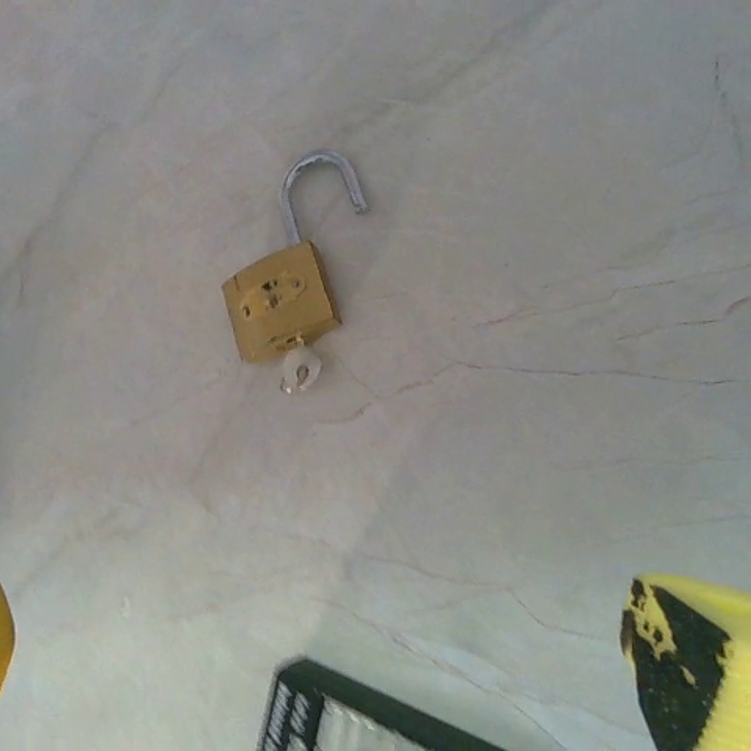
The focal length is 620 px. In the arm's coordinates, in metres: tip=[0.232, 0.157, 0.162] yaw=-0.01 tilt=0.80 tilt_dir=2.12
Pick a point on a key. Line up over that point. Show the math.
Key: pixel (299, 373)
Going straight down, the gripper lands at: (512, 541)
Offset right in the picture ≈ -0.086 m
Offset up in the picture ≈ 0.071 m
Picture right, in the arm's axes = (cos(yaw), sin(yaw)) = (cos(-0.01), sin(-0.01)) = (1.000, -0.010)
Picture up, in the arm's axes = (-sin(yaw), cos(yaw)) = (0.010, 1.000)
Move = offset right × picture right + offset up × picture up = -0.086 × (1.000, -0.010) + 0.071 × (0.010, 1.000) = (-0.085, 0.072) m
Goal = tip + move = (0.232, 0.157) + (-0.085, 0.072) = (0.147, 0.229) m
Distance to move = √((-0.085)² + 0.072²) = 0.111 m
Already lined up (within 0.02 m)? 0.111 ≥ 0.02, so no
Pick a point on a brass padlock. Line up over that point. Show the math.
Brass padlock: pixel (280, 299)
Going straight down, the gripper lands at: (512, 541)
Offset right in the picture ≈ -0.086 m
Offset up in the picture ≈ 0.100 m
Picture right, in the arm's axes = (cos(yaw), sin(yaw)) = (cos(-0.01), sin(-0.01)) = (1.000, -0.010)
Picture up, in the arm's axes = (-sin(yaw), cos(yaw)) = (0.010, 1.000)
Move = offset right × picture right + offset up × picture up = -0.086 × (1.000, -0.010) + 0.100 × (0.010, 1.000) = (-0.085, 0.101) m
Goal = tip + move = (0.232, 0.157) + (-0.085, 0.101) = (0.147, 0.258) m
Distance to move = √((-0.085)² + 0.101²) = 0.132 m
Already lined up (within 0.02 m)? 0.132 ≥ 0.02, so no
